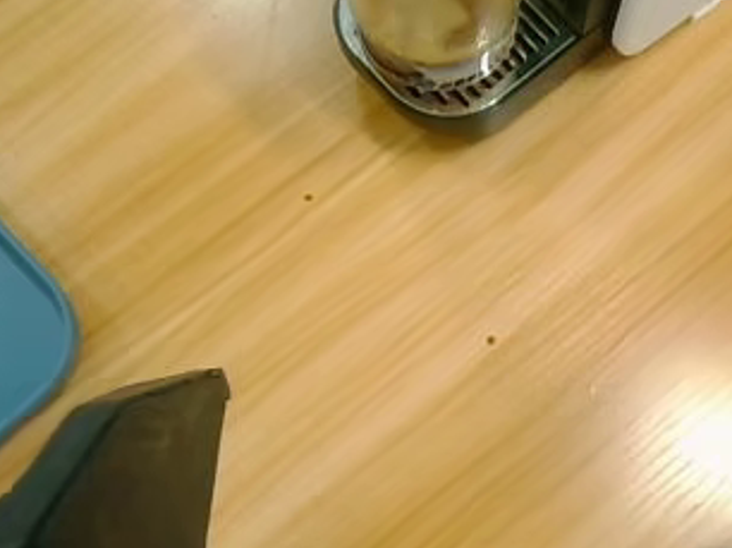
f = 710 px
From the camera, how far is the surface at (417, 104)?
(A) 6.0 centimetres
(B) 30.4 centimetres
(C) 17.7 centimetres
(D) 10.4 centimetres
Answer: B
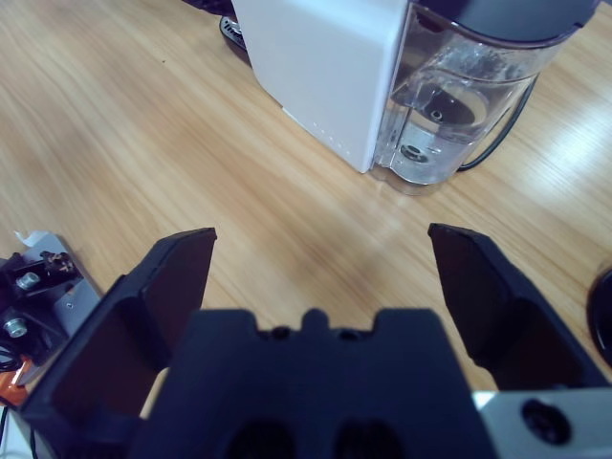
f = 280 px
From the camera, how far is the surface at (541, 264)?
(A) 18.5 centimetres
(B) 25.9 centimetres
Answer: B
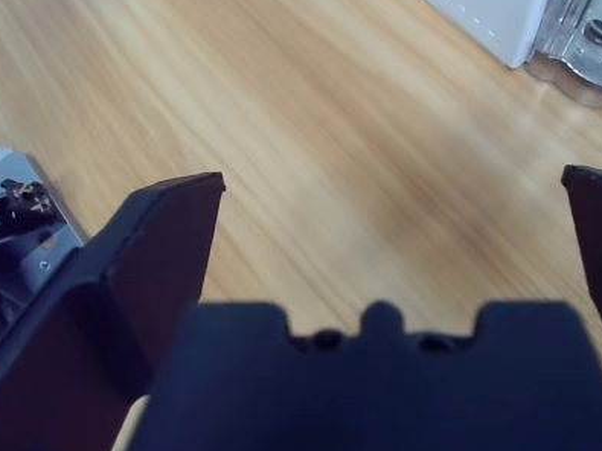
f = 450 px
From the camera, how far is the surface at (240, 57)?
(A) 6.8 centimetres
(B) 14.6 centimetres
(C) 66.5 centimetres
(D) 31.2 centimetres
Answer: D
